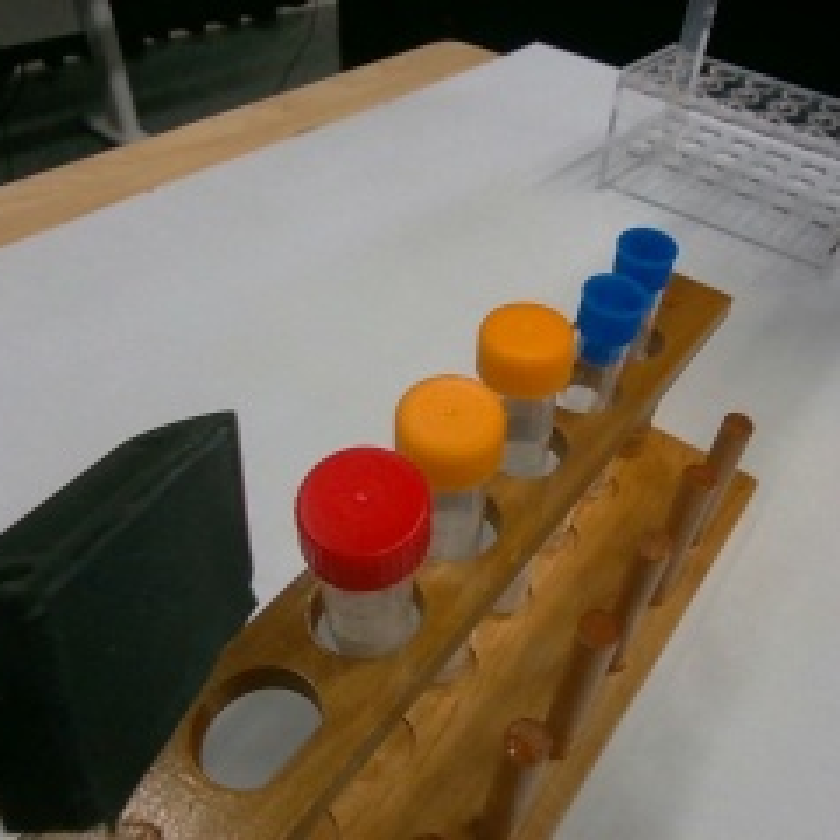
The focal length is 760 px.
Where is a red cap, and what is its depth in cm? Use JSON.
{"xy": [365, 491], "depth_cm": 12.0}
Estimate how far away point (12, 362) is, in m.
0.319
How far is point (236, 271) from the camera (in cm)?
38.4
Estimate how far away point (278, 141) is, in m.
0.534
